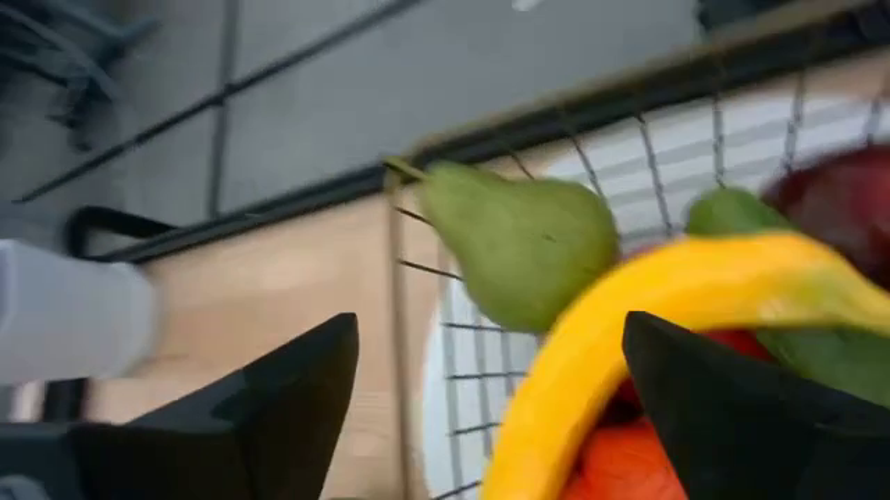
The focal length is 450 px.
If a curtain were drawn across the photo starting from the left edge, would the green cucumber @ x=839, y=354 be hidden before the centre is?
a. no b. yes

a

If someone pokes the right side of the green cucumber from the camera's perspective, does it slide farther or closer with respect to the pear?
a. farther b. closer

b

